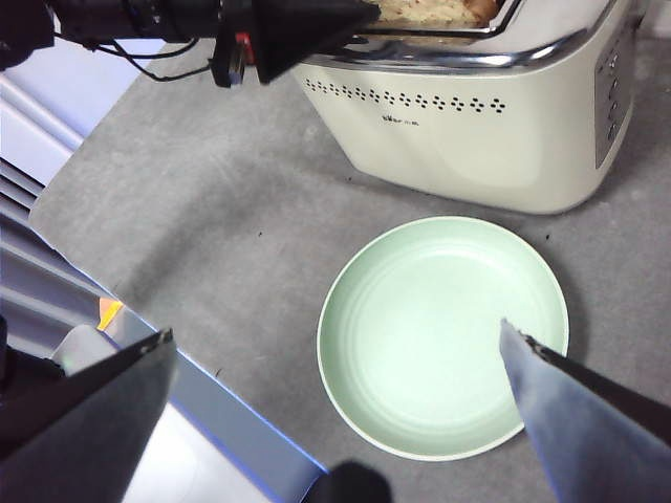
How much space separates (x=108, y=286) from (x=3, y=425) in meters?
0.578

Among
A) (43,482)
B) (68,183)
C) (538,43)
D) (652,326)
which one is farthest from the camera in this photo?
(68,183)

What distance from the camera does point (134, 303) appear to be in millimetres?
567

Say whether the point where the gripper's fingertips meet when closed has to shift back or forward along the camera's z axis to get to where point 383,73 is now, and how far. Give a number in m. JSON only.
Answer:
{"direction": "forward", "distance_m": 0.189}

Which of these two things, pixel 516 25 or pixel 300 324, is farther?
pixel 300 324

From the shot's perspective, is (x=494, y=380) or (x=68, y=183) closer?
(x=494, y=380)

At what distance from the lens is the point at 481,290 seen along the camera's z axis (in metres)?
0.393

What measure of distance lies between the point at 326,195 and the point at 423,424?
0.262 metres

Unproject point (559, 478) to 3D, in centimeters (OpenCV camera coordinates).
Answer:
(4.8, 5.1, 10.7)

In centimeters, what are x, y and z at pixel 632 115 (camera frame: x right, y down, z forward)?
(25.0, -11.7, 41.1)

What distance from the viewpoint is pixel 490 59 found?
0.902ft

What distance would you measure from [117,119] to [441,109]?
666 mm

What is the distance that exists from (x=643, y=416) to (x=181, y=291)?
51.6cm

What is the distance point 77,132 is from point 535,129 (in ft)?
4.430

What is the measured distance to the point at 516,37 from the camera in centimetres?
27.1

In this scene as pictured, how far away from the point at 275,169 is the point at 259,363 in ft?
0.796

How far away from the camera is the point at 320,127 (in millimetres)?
579

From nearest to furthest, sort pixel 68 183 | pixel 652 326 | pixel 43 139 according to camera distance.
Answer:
pixel 652 326
pixel 68 183
pixel 43 139

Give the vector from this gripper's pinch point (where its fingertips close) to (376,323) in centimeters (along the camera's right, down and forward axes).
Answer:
(2.9, 3.9, 28.4)

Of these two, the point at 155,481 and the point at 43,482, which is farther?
the point at 155,481

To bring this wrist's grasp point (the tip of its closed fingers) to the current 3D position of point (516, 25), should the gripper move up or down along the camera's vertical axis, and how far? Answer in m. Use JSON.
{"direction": "up", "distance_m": 0.156}

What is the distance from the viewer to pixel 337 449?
15.08 inches

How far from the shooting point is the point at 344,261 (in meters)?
0.467

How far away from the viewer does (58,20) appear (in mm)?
306

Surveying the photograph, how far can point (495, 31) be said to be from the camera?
281mm

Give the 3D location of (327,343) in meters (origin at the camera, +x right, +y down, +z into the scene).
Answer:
(-0.014, 0.081, 0.408)

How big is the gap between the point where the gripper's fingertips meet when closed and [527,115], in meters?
0.228
